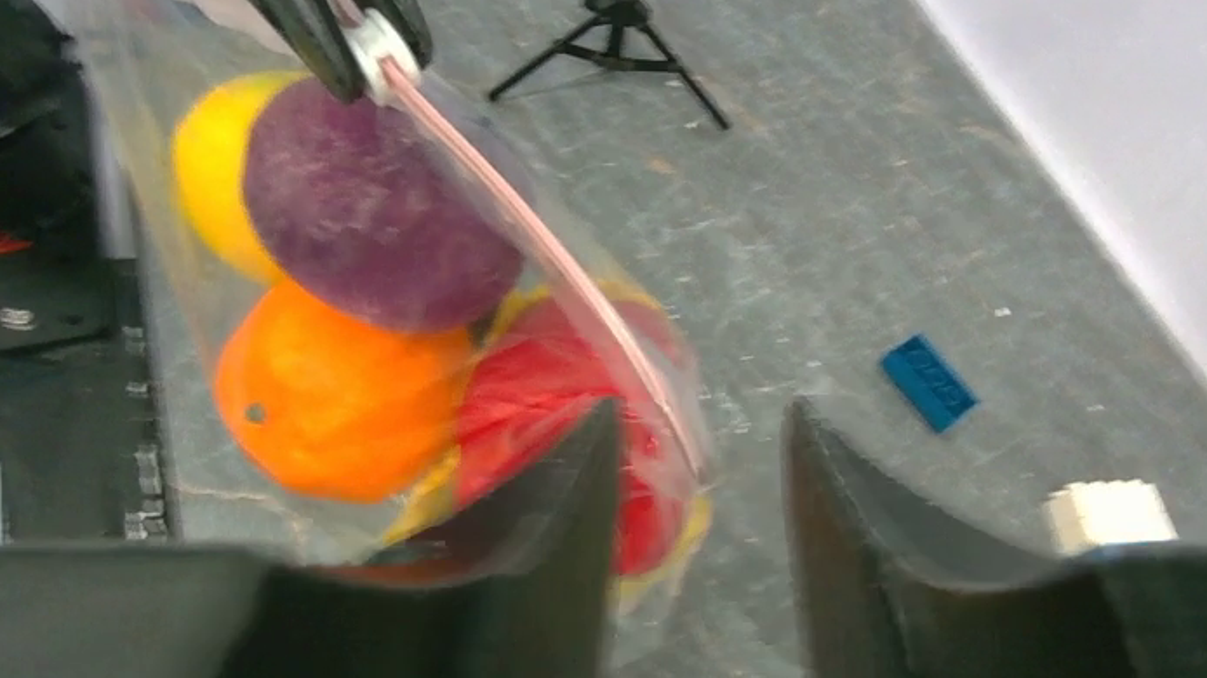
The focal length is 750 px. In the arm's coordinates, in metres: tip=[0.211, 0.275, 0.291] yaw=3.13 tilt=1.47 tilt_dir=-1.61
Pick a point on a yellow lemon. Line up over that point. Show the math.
Yellow lemon: at (211, 132)
Going straight down, the gripper lands at: (558, 655)
Offset right in the image ≈ -0.135 m
Offset up in the image ≈ 0.098 m
Image right, in the arm's axes = (cos(yaw), sin(yaw)) = (cos(3.13), sin(3.13)) = (-1.000, 0.012)
Image up, in the arm's axes = (-sin(yaw), cos(yaw)) = (-0.012, -1.000)
Move = offset right * image right + offset up * image up = -0.135 * (-1.000, 0.012) + 0.098 * (-0.012, -1.000) = (0.134, -0.100) m
Goal = tip + move = (0.211, 0.275) + (0.134, -0.100) = (0.345, 0.175) m
Distance to move = sqrt(0.134^2 + (-0.100)^2) = 0.167 m
Lined up before the move (within 0.02 m)? 0.167 >= 0.02, so no
